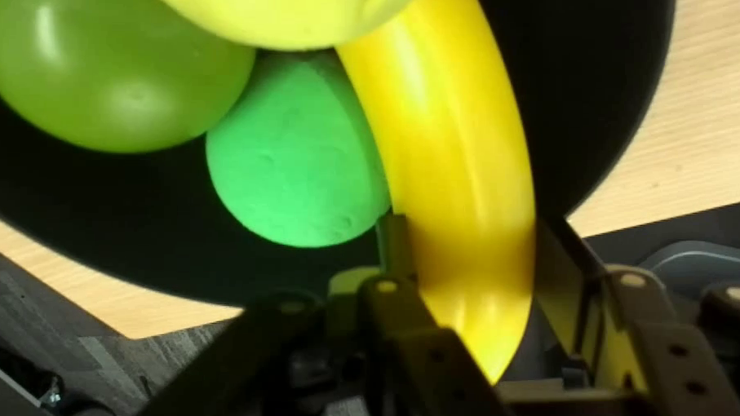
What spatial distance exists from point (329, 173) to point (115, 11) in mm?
63

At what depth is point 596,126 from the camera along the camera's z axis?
0.476 ft

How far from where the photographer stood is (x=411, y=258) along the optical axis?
142 mm

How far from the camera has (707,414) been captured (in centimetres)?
7.9

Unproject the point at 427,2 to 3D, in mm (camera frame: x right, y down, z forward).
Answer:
(12, -43, 127)

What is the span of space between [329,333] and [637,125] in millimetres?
82

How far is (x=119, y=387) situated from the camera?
7.654 feet

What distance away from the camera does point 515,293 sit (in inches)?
6.00

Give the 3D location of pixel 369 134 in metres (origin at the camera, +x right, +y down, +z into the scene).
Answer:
(0.000, -0.019, 0.158)

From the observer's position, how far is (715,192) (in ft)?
0.83

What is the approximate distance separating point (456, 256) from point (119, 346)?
2.19 metres

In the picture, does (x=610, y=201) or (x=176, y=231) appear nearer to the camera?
(x=176, y=231)

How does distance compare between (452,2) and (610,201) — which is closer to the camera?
(452,2)

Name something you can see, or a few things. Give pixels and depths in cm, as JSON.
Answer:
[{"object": "yellow banana", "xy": [452, 123], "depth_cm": 13.5}, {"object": "bright green ball", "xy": [297, 148], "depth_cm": 16.1}, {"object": "glossy green fruit", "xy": [99, 43], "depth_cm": 13.0}]

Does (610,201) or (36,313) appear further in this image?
(36,313)

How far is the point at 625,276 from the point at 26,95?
0.14 meters

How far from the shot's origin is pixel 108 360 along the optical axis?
2166mm

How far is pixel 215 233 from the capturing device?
20.9cm
